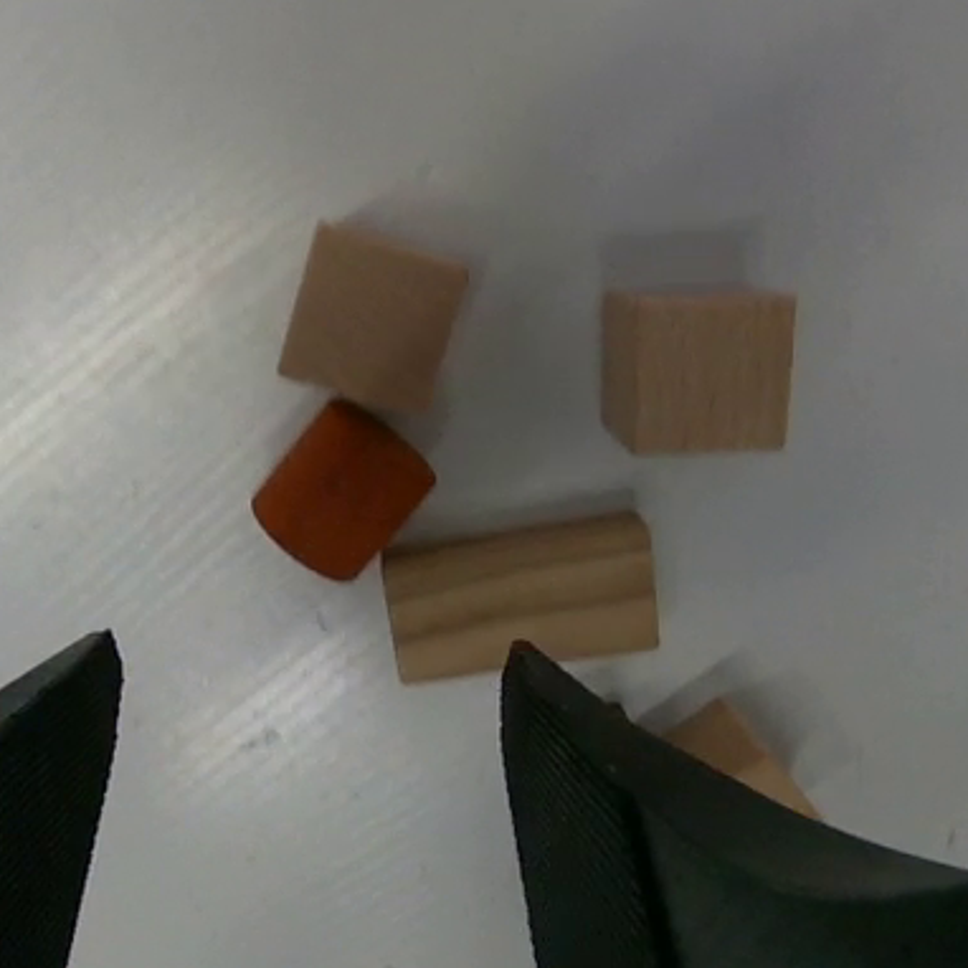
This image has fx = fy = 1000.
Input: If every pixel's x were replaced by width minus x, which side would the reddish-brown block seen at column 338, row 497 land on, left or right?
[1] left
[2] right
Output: 2
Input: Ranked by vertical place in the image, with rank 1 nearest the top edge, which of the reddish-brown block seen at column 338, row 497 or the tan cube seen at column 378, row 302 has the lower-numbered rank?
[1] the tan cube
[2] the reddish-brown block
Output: 1
